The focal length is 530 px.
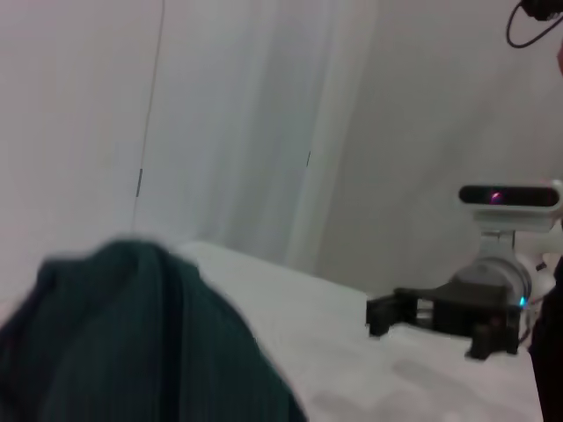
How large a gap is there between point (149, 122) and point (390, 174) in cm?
95.7

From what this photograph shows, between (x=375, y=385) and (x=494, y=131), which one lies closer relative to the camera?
(x=375, y=385)

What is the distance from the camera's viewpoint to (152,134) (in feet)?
2.345

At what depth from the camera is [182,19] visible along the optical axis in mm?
693

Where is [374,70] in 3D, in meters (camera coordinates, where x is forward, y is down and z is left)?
(1.488, -0.396, -0.272)

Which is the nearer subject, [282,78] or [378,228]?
[282,78]

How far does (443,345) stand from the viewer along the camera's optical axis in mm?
768

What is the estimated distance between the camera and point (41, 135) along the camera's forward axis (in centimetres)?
54.9

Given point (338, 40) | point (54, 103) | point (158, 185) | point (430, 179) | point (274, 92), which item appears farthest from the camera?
point (430, 179)

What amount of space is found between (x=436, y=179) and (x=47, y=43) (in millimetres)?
1190

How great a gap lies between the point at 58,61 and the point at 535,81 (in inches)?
50.03

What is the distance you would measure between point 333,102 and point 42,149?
0.906 m

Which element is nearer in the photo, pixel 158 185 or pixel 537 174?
pixel 158 185

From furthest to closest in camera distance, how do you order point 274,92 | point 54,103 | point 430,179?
point 430,179 → point 274,92 → point 54,103

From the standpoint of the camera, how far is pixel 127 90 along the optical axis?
64.2 centimetres

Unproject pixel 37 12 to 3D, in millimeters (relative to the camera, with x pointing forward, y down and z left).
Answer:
(496, -185, 219)

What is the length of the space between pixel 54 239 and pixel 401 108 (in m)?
1.107

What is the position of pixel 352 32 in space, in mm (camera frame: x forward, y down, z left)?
(1319, -446, -187)

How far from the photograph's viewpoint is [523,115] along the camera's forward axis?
1.437m

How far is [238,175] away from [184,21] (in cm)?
34.5

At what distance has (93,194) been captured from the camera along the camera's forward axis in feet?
2.135

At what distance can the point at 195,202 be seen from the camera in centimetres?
88.0

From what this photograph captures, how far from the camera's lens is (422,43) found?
4.775 feet
